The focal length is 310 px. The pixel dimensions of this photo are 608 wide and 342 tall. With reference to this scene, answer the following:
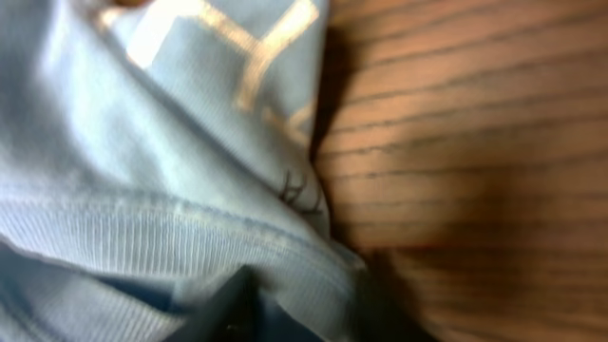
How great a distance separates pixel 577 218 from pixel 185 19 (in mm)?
121

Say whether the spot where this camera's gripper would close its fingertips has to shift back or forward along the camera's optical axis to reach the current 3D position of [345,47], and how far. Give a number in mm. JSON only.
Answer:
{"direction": "forward", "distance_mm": 20}

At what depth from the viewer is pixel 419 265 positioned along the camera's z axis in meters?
0.11

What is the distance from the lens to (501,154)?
97 millimetres

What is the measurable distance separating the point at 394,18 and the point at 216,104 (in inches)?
2.82

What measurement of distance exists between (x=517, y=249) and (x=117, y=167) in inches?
4.70

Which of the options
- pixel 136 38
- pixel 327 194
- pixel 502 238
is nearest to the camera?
pixel 136 38

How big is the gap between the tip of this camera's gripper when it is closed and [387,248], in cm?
3.6

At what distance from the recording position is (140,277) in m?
0.09

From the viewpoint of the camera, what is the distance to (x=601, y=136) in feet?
0.29

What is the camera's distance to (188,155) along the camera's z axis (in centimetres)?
7.8

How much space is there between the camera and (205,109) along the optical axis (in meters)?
0.08

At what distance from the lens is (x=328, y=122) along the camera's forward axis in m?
0.12

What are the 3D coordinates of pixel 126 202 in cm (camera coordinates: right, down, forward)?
(-4.5, 0.9, 7.9)

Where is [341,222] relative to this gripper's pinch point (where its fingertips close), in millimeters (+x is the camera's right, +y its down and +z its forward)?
(16, -15, 23)

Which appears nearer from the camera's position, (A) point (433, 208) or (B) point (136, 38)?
(B) point (136, 38)

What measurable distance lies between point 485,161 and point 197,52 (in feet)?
0.30

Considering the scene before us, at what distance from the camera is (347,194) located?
11.7cm

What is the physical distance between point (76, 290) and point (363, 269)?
0.285ft

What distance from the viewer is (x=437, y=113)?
0.339 feet

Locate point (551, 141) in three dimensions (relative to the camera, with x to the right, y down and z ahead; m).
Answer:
(0.075, -0.009, 0.092)

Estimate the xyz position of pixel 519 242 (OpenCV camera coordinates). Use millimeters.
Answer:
(69, 23, 96)

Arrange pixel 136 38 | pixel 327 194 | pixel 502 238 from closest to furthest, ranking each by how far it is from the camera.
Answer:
pixel 136 38, pixel 502 238, pixel 327 194

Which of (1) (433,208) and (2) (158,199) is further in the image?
(1) (433,208)

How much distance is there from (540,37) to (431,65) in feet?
0.10

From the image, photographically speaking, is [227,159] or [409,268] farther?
[409,268]

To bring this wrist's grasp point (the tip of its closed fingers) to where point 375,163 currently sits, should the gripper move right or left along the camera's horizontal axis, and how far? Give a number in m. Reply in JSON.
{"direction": "right", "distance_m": 0.027}
